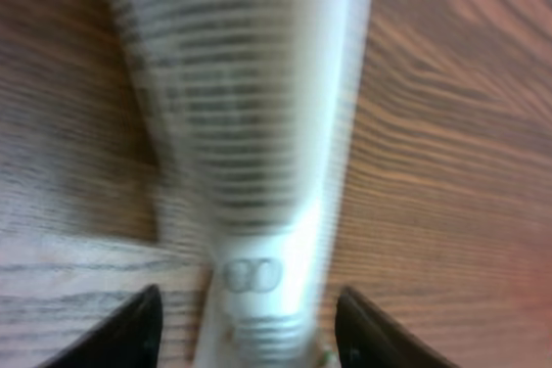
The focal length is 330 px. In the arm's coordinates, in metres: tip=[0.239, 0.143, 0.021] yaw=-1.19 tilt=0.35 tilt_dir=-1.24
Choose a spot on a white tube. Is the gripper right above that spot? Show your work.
White tube: pixel (248, 73)
Going straight down, the gripper lands at: (244, 299)
Error right in the picture ≈ 0.005 m
Error up in the picture ≈ 0.061 m
Picture right, in the arm's axes = (cos(yaw), sin(yaw)) = (cos(-1.19), sin(-1.19)) = (0.372, -0.928)
Picture up, in the arm's axes = (-sin(yaw), cos(yaw)) = (0.928, 0.372)
Move = error right × picture right + error up × picture up = 0.005 × (0.372, -0.928) + 0.061 × (0.928, 0.372) = (0.058, 0.018) m
Goal = tip + move = (0.239, 0.143) + (0.058, 0.018) = (0.297, 0.161) m
Distance to move = √(0.058² + 0.018²) = 0.061 m
Lined up (within 0.02 m)? 0.061 ≥ 0.02, so no
